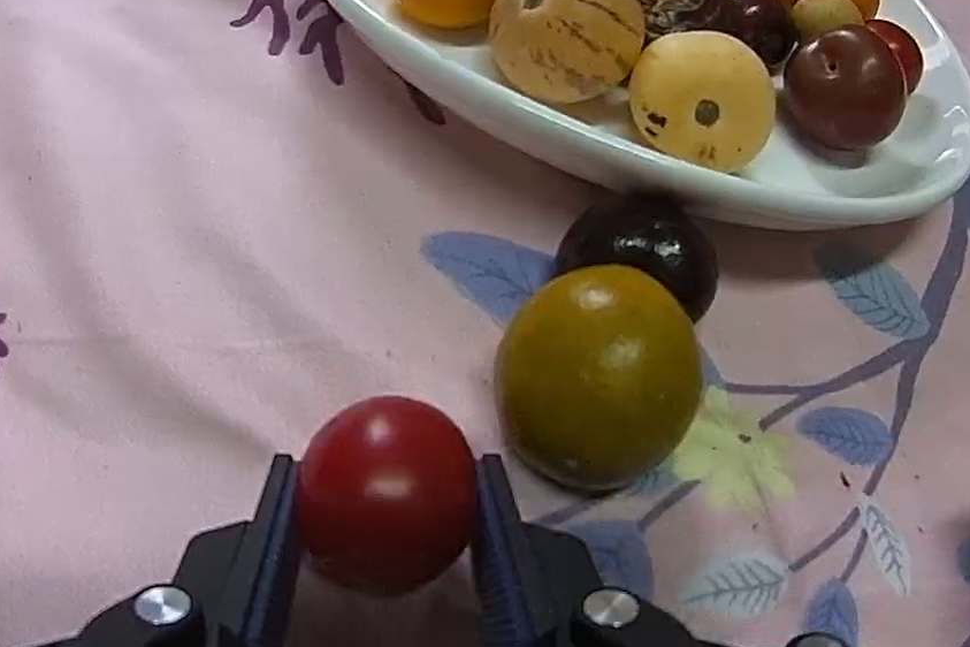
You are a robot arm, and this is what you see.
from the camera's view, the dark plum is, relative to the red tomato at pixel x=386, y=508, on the right.
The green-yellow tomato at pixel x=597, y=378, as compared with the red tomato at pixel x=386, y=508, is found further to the right in the image.
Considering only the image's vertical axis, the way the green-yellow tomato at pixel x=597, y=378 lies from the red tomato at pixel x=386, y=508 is up.
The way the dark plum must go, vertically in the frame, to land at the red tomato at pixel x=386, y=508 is down.
